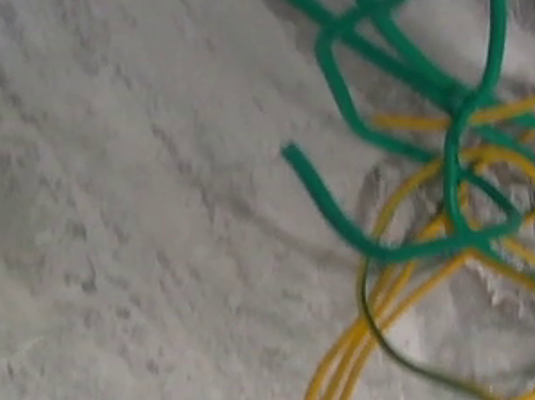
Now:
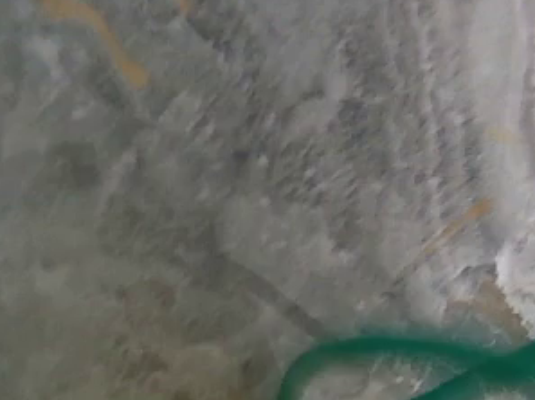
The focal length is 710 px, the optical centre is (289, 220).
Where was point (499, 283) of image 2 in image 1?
out of view
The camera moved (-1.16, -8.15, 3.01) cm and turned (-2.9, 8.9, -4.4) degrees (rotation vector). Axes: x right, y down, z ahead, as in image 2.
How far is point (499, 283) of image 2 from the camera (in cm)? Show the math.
In image 1: out of view, so can't triangulate
Depth by eye ≈ 10.5 cm
